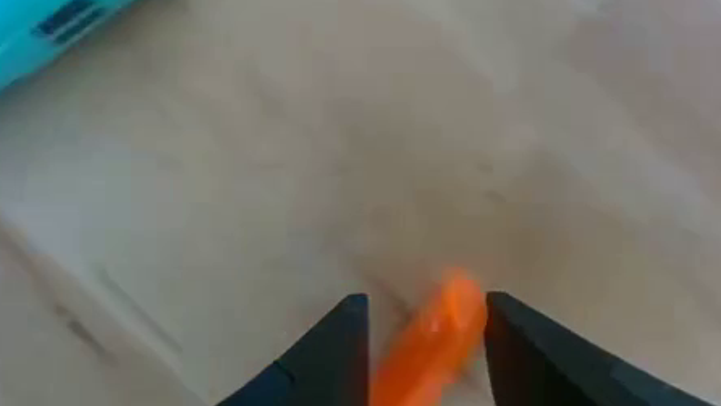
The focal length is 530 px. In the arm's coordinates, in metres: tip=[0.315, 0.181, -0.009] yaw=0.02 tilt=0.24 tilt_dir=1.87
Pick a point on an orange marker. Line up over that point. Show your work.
Orange marker: at (421, 363)
Spot straight below the gripper: (437, 320)
Offset right in the image ≈ -0.003 m
Offset up in the image ≈ -0.008 m
Image right, in the arm's axes = (cos(yaw), sin(yaw)) = (cos(0.02), sin(0.02)) = (1.000, 0.020)
Image up, in the arm's axes = (-sin(yaw), cos(yaw)) = (-0.020, 1.000)
Move = offset right × image right + offset up × image up = -0.003 × (1.000, 0.020) + (-0.008) × (-0.020, 1.000) = (-0.003, -0.008) m
Target = tip + move = (0.315, 0.181) + (-0.003, -0.008) = (0.312, 0.173) m
Distance to move = √((-0.003)² + (-0.008)²) = 0.009 m
Already lined up (within 0.02 m)? 0.009 < 0.02, so yes
